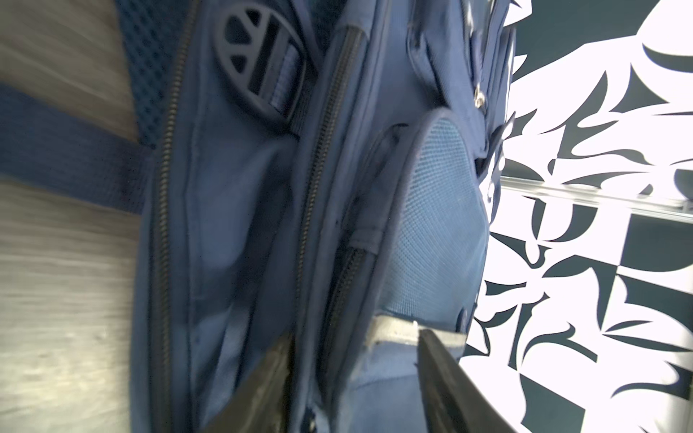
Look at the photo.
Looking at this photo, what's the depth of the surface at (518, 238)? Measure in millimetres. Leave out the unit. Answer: 724
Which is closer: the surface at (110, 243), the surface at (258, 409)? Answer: surface at (258, 409)
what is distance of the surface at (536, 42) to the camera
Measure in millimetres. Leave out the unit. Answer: 341
